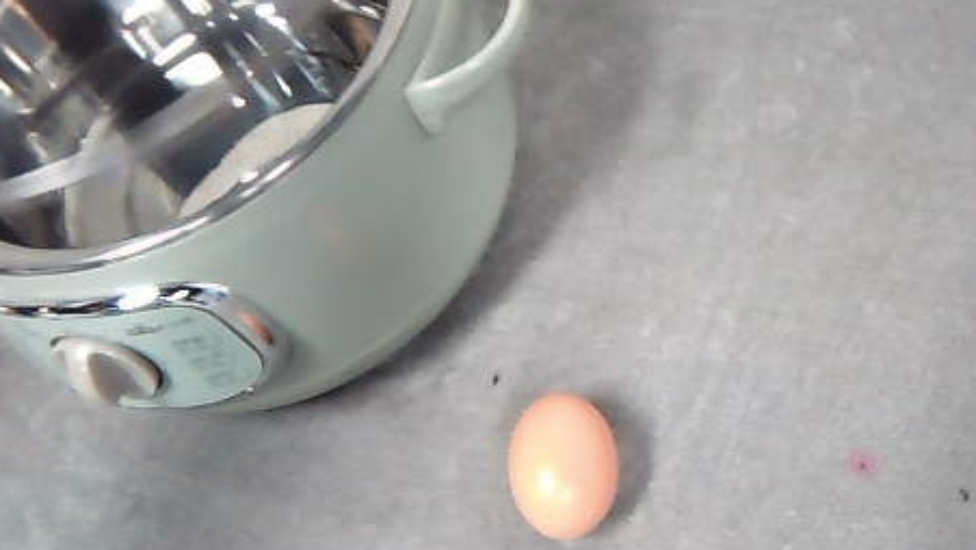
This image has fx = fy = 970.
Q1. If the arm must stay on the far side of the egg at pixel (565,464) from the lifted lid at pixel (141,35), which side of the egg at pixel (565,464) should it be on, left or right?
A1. Right

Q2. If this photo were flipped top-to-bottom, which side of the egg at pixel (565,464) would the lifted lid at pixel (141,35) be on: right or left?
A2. Left

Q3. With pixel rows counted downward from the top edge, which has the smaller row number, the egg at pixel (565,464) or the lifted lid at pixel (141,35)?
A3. The lifted lid

